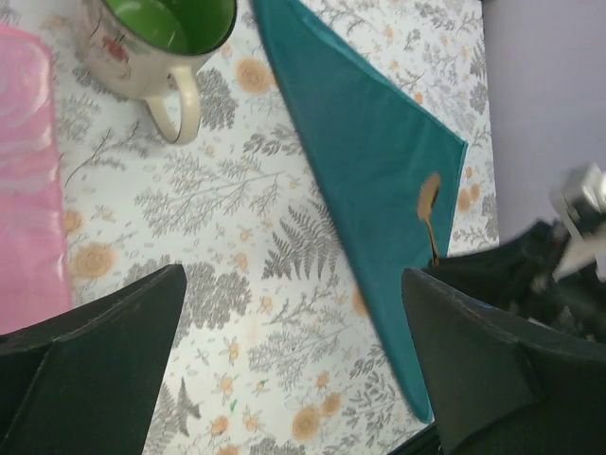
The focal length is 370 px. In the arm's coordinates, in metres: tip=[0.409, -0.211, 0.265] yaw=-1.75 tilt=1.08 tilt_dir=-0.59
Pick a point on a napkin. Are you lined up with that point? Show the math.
Napkin: pixel (373, 146)
Spot straight below the gripper: (140, 262)
Error right in the picture ≈ 0.299 m
Error up in the picture ≈ 0.157 m
Picture right, in the arm's axes = (cos(yaw), sin(yaw)) = (cos(-1.75), sin(-1.75)) = (-0.178, -0.984)
Picture up, in the arm's axes = (-sin(yaw), cos(yaw)) = (0.984, -0.178)
Move = error right · picture right + error up · picture up = 0.299 · (-0.178, -0.984) + 0.157 · (0.984, -0.178) = (0.101, -0.322) m
Goal = tip + move = (0.409, -0.211) + (0.101, -0.322) = (0.510, -0.533) m
Length of the move = √(0.101² + (-0.322)²) = 0.337 m
Lined up (within 0.02 m)? 0.337 ≥ 0.02, so no
